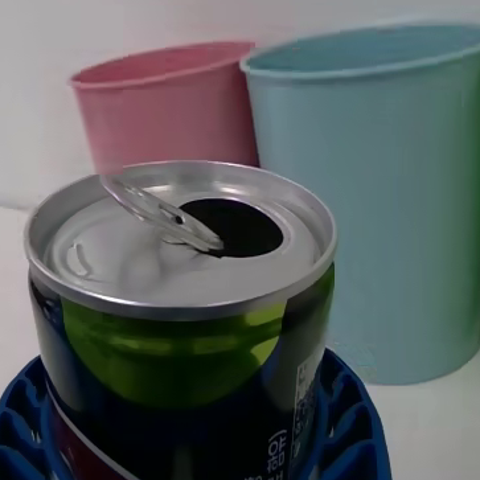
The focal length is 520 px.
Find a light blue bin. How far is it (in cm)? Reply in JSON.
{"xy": [403, 143], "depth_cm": 29.2}
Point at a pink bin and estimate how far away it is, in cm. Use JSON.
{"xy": [202, 99], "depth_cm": 38.0}
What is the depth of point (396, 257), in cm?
32.4
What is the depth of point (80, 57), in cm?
60.0
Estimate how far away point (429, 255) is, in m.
0.323
